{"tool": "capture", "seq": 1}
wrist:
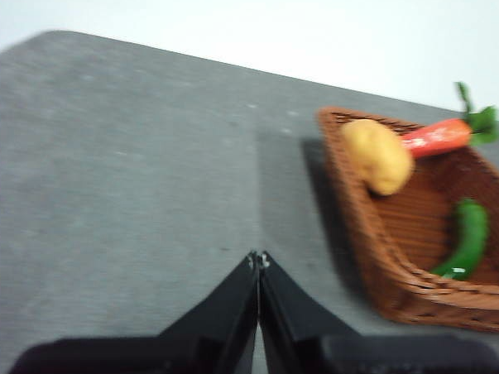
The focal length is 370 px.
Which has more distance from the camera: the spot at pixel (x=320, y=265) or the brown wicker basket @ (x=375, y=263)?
spot at pixel (x=320, y=265)

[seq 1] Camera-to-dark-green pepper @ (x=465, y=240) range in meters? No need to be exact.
0.33

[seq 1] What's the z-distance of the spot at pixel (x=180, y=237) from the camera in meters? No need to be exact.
0.30

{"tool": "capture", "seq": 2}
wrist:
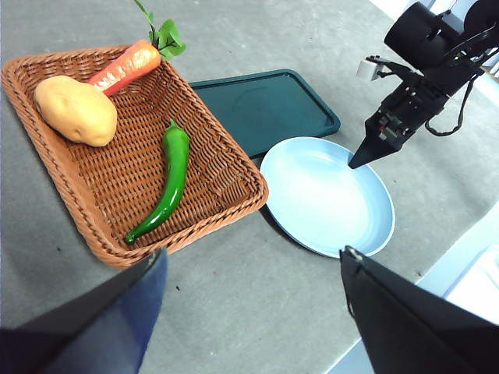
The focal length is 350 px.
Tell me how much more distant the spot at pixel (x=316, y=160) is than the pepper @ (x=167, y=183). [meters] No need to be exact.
0.14

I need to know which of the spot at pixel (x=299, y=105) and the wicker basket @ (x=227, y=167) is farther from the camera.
spot at pixel (x=299, y=105)

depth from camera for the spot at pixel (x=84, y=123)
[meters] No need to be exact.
0.38

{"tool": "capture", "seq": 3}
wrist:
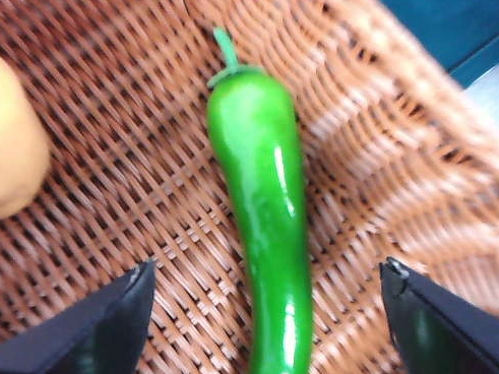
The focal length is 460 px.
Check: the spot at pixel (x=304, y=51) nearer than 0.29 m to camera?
yes

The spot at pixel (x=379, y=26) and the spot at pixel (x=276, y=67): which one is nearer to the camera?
spot at pixel (x=379, y=26)

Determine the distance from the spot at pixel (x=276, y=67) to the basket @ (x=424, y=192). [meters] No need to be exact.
0.07

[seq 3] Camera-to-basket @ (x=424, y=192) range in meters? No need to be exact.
0.16

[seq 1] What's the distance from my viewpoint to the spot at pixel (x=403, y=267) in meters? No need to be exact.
0.23

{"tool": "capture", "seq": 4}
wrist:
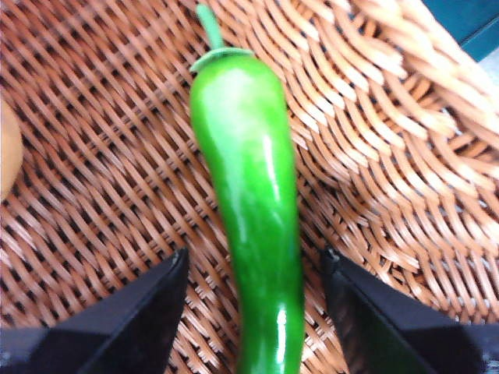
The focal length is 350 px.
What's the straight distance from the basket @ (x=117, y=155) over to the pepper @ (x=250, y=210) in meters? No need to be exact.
0.06

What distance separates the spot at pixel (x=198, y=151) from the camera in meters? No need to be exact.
0.14

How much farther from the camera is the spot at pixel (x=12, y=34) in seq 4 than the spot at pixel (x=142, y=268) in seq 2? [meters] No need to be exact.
0.03

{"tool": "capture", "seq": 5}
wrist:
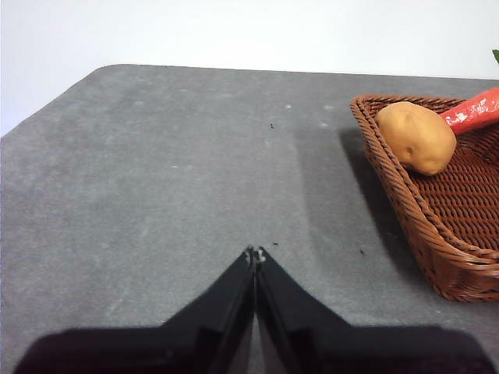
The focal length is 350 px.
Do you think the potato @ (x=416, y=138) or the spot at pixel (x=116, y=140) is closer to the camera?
potato @ (x=416, y=138)

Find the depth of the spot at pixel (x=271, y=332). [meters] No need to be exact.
0.09

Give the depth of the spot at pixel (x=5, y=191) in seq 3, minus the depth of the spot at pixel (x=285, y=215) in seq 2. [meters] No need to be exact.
-0.30

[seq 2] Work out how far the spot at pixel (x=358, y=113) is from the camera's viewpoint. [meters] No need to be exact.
0.67

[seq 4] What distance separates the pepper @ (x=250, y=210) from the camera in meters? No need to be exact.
0.12

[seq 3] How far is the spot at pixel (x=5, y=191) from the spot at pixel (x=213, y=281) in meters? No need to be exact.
0.08

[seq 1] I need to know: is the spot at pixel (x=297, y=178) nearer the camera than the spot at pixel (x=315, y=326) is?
no

